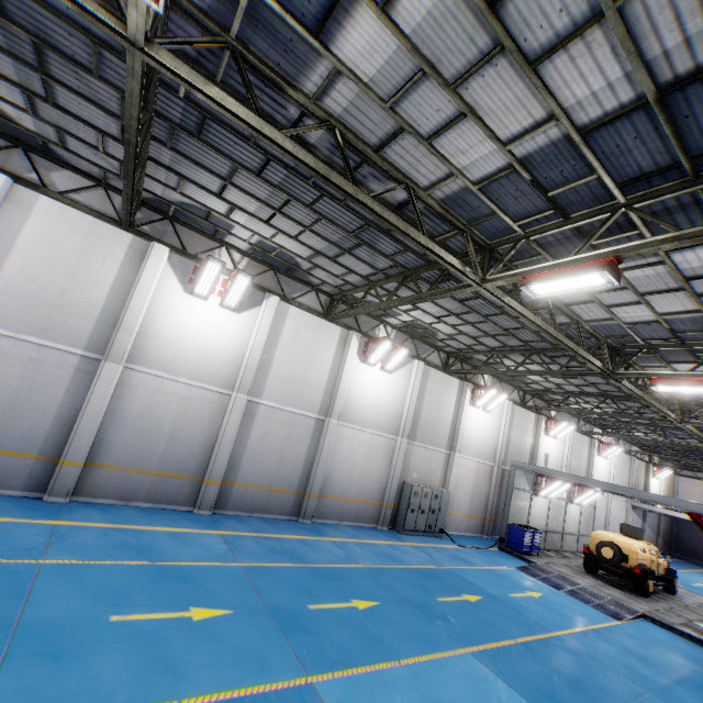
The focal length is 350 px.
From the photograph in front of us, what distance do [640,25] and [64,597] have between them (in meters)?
11.6

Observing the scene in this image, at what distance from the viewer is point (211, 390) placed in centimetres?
1221

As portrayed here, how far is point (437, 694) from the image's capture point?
604 cm

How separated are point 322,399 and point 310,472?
298 centimetres

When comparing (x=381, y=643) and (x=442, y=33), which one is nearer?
(x=442, y=33)

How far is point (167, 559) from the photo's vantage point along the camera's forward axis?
26.8 ft

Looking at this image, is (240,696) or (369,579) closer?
(240,696)

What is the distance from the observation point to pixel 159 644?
18.1 feet

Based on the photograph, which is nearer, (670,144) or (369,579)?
(670,144)

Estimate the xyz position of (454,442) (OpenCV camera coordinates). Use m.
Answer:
(5.49, 4.84, 18.78)

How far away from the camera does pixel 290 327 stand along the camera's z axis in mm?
13938

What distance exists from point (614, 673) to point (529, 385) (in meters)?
14.8

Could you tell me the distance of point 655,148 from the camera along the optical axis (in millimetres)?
5395

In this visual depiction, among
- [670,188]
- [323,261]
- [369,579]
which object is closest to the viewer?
[670,188]

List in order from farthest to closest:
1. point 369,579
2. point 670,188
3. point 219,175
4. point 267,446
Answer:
point 267,446 > point 369,579 > point 219,175 > point 670,188

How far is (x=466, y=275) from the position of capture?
8195 millimetres

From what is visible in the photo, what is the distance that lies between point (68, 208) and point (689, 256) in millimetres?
15748

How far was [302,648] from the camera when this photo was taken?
6309mm

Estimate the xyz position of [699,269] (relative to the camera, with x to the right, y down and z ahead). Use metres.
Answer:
(7.65, -1.80, 7.73)

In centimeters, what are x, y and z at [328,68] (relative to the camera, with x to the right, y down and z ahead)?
(-35, -442, 550)

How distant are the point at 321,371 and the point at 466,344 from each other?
725 cm

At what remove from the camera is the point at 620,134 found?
5320 millimetres

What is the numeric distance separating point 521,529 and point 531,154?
1766cm
